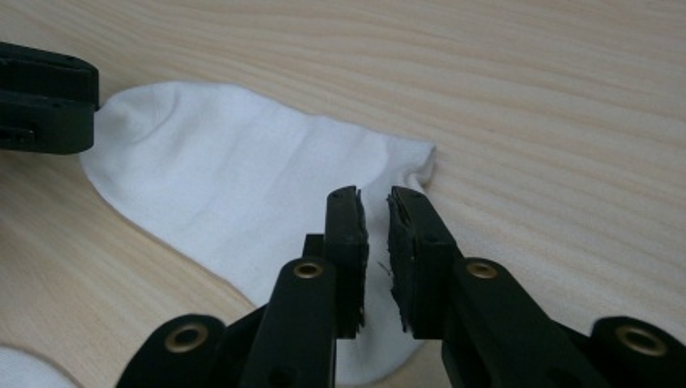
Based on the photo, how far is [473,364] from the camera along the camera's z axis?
0.203 ft

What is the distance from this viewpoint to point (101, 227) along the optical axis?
15.7cm

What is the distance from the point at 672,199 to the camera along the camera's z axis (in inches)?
4.81

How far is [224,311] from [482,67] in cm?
15.3

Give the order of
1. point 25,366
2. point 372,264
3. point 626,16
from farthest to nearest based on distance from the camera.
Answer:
point 626,16
point 25,366
point 372,264

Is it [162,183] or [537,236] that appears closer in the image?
[537,236]

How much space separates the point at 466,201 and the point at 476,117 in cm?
4.1

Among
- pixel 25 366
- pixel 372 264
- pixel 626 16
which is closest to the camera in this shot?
pixel 372 264

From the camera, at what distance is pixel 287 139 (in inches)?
6.31

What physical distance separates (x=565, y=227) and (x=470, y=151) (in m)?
0.044

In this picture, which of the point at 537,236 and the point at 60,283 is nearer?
the point at 537,236

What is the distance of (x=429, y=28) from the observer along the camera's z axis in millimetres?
179

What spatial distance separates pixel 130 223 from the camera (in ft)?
0.509

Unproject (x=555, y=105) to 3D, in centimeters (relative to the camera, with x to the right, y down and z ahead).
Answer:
(8.9, -3.7, 14.6)

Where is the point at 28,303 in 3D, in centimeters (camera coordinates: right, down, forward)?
(-13.1, 4.6, 14.6)

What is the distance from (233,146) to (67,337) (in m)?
0.100

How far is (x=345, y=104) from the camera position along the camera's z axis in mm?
165

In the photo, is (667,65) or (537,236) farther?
(667,65)

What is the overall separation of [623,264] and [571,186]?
0.031m

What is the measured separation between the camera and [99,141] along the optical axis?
6.96 inches

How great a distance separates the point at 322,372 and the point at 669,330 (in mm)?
118

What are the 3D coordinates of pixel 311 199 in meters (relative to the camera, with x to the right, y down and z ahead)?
(-0.013, 0.002, 0.145)

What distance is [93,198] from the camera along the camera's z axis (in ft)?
0.544
